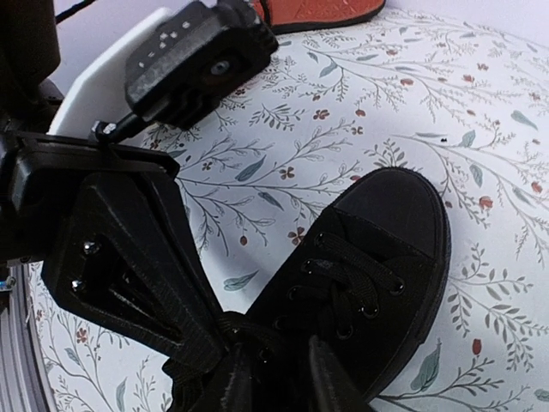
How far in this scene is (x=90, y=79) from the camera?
0.09 meters

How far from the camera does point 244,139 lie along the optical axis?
11.45 inches

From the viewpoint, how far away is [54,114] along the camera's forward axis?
0.391 ft

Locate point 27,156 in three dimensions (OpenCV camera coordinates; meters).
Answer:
(-0.079, -0.015, 0.069)

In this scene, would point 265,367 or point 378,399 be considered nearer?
point 265,367

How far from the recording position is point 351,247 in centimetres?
13.9

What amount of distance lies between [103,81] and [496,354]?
234 millimetres

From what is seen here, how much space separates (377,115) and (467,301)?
183 mm

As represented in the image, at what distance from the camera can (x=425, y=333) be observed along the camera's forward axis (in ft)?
0.41

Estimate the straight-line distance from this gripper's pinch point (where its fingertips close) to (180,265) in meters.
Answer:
0.05

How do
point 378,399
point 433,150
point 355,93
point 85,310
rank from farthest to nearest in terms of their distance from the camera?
point 355,93 > point 433,150 > point 378,399 > point 85,310

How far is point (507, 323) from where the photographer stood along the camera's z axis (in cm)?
12.6

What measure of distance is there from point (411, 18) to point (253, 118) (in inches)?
12.75

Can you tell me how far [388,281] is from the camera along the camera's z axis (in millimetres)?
128

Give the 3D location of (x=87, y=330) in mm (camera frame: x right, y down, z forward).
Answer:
(-170, 113, 209)

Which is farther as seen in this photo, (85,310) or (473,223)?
(473,223)

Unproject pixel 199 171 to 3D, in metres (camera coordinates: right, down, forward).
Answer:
(-0.076, -0.033, 0.282)

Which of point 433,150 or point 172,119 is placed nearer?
point 172,119

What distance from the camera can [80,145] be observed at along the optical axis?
99mm

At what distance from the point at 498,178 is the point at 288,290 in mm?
182

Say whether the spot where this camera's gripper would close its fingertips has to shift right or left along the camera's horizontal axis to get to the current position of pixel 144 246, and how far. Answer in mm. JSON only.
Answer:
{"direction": "left", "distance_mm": 45}

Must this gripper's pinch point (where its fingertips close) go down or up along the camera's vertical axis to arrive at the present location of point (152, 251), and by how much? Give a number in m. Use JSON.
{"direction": "up", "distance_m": 0.037}

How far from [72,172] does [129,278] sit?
0.05 meters

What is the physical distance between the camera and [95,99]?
0.309 feet

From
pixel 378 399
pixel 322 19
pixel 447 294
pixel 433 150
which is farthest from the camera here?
pixel 322 19

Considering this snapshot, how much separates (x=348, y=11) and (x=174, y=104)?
415 millimetres

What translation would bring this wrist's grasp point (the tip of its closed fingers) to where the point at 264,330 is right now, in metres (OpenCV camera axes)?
(-0.006, -0.003, 0.013)
